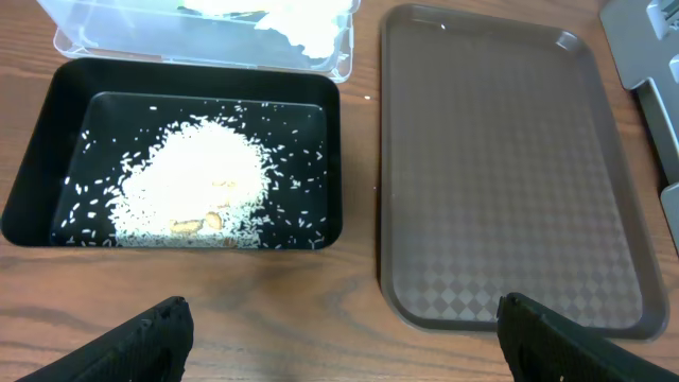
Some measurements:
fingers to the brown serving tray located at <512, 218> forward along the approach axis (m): 0.254
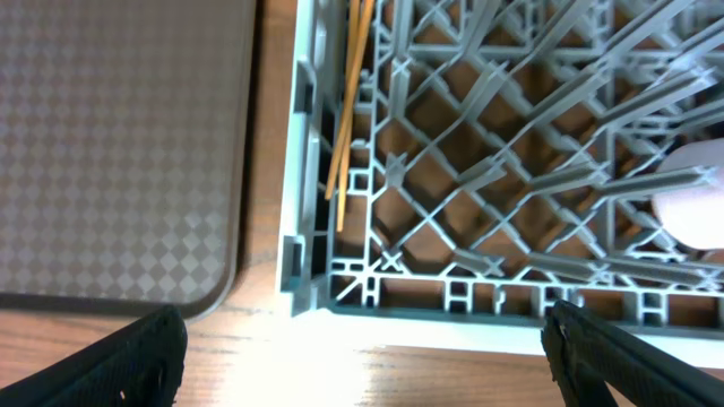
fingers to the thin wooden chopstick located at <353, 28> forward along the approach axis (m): 0.241
